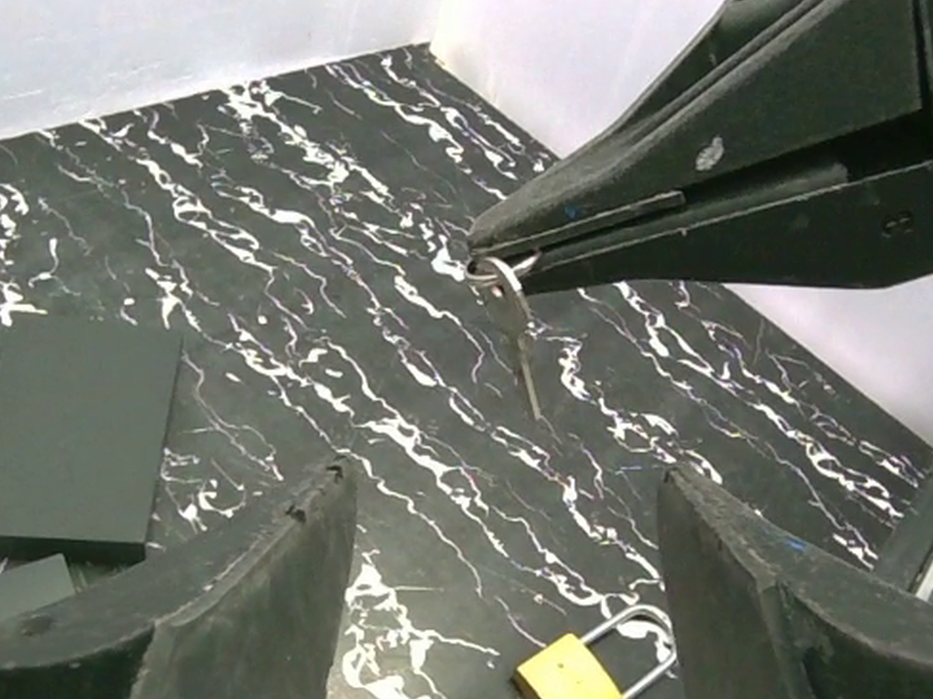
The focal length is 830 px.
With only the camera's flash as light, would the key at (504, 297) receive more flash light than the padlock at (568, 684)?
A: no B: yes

B

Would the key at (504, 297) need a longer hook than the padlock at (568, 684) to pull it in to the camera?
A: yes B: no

B

